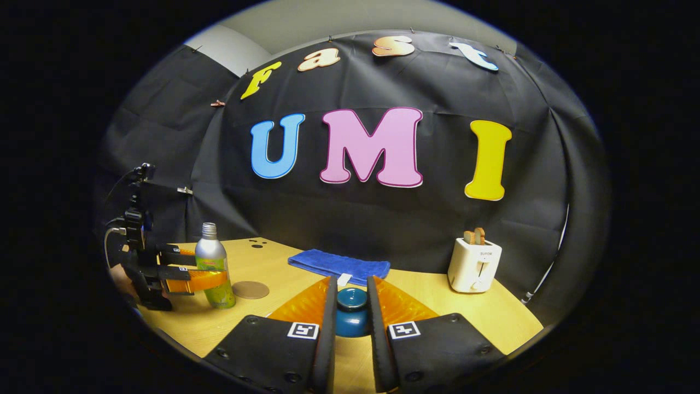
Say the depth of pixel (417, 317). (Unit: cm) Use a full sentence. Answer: Seen from the camera, pixel (417, 317) lies at a depth of 7.2 centimetres.
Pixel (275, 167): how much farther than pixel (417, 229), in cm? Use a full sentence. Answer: The depth gap between pixel (417, 229) and the farther pixel (275, 167) is 17.8 centimetres.
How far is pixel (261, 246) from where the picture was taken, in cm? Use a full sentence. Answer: As far as I can tell, pixel (261, 246) is 70.4 centimetres from the camera.
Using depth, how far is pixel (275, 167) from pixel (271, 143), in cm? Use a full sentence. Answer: As the crow flies, pixel (275, 167) to pixel (271, 143) is 14.9 centimetres.
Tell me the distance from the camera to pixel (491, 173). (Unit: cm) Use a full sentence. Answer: The estimated depth of pixel (491, 173) from the camera is 39.7 centimetres.
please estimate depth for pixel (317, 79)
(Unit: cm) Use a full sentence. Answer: The camera's distance to pixel (317, 79) comes out to 65.0 centimetres.
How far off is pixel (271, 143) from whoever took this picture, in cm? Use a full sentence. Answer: The camera's distance to pixel (271, 143) comes out to 73.3 centimetres.
